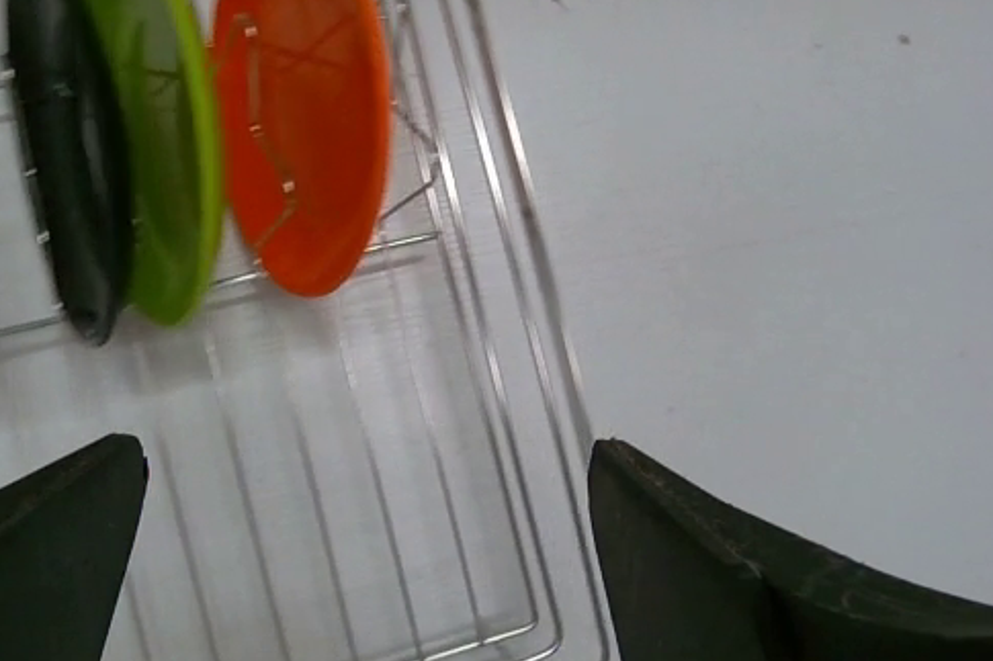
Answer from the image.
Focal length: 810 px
To get to the dish rack at (361, 629), must the lime green plate at (148, 29) move right or left in the picture? right
In this image, would the black plate at (66, 101) be right or left of the dish rack at (361, 629)? left
Does the lime green plate at (148, 29) need to move down or up in the image so that it reaches the dish rack at (361, 629)? down
Would carrying the dish rack at (361, 629) to the black plate at (66, 101) move it farther from the camera or closer to the camera? closer
Taking the dish rack at (361, 629) as the starting point, is the black plate at (66, 101) up or down in the frame? up
Would the gripper's fingertips stop short of the lime green plate at (148, 29) on a forward move of 0.4m? Reply YES or NO. NO
